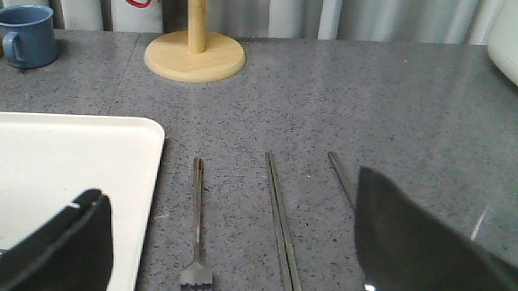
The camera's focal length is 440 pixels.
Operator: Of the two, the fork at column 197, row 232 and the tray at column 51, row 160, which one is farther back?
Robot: The tray.
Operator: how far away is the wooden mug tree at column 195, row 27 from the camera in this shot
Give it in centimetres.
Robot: About 63.1 cm.
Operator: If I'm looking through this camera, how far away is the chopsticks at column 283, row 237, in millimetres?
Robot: About 384 mm.
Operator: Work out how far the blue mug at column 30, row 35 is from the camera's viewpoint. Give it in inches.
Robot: About 23.2 in.
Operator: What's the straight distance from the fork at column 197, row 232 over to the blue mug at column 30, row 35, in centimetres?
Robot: About 37.0 cm.
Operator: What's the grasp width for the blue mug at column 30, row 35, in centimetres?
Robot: About 6.9 cm.
